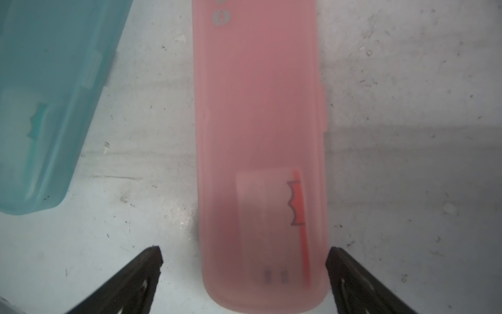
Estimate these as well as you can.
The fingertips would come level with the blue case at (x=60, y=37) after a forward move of 8 centimetres.
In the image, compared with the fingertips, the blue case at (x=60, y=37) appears higher.
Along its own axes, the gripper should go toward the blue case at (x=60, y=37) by 13 centimetres left and 10 centimetres up.
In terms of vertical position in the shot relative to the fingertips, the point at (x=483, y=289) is further down.
